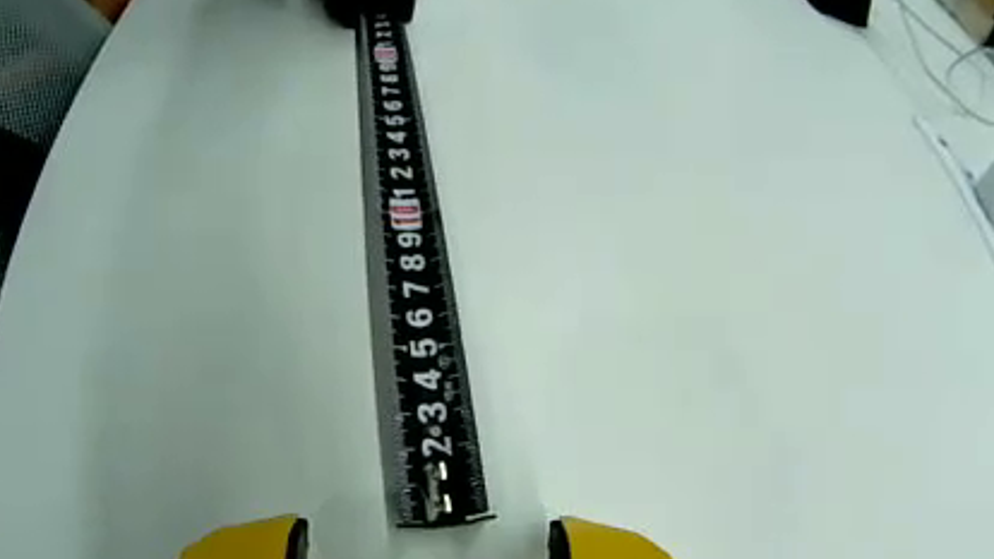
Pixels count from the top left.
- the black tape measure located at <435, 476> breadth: 2.5 centimeters.
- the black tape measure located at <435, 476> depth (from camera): 12.6 centimeters.
